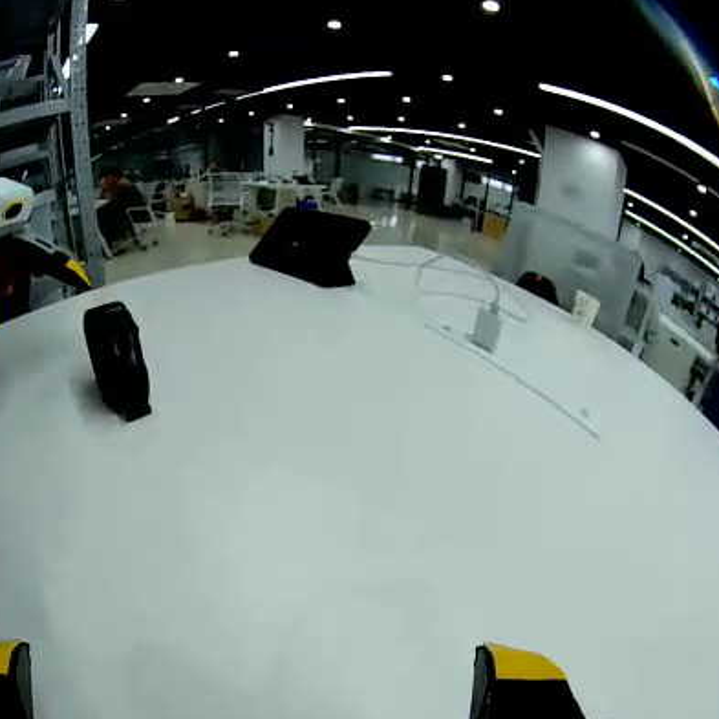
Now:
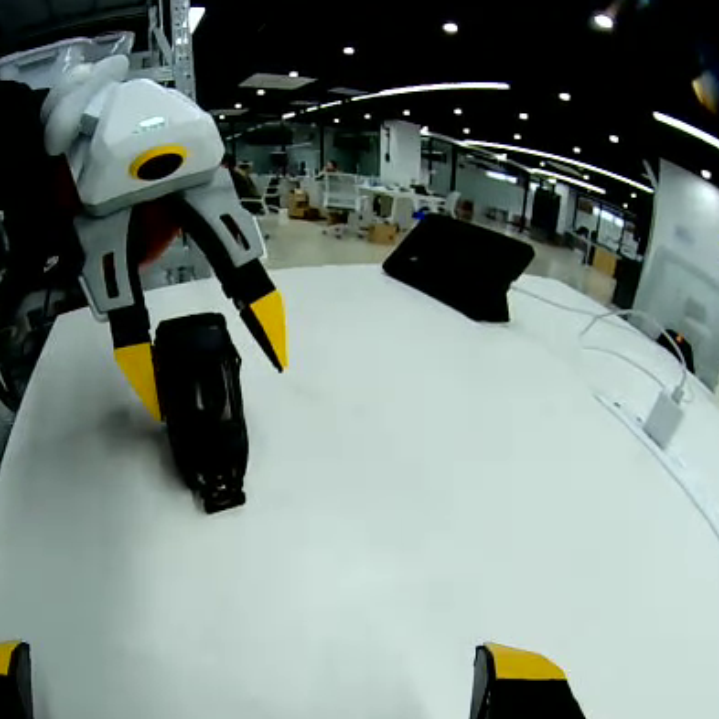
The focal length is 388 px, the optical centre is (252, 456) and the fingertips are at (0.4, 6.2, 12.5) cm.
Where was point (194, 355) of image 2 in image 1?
[114, 325]
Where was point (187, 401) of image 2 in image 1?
[109, 351]
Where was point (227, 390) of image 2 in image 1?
[132, 344]
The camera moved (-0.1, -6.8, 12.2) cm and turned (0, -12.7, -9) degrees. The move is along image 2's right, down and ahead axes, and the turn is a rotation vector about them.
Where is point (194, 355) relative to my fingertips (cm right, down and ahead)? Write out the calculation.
In image 1: (114, 325)
Lens distortion: too large to triangulate
Estimated depth ≈ 20.9 cm
Right of the camera ≈ -3.2 cm
Down from the camera ≈ -5.6 cm
From the fingertips = (right, down, depth) − fingertips = (-3.2, -5.6, 20.9) − (0.4, 6.2, 12.5) = (-3.6, -11.8, 8.4) cm
Between the fingers? no
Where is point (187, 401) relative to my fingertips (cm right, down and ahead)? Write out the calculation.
In image 1: (109, 351)
Lens distortion: too large to triangulate
Estimated depth ≈ 21.5 cm
Right of the camera = (x − centre x) × depth ÷ focal length = (187 − 252) × 21.5 ÷ 388 = -3.6 cm
Down from the camera = (y − centre y) × depth ÷ focal length = (401 − 456) × 21.5 ÷ 388 = -3.0 cm
From the fingertips = (right, down, depth) − fingertips = (-3.6, -3.0, 21.5) − (0.4, 6.2, 12.5) = (-4.0, -9.2, 9.0) cm
Between the fingers? no
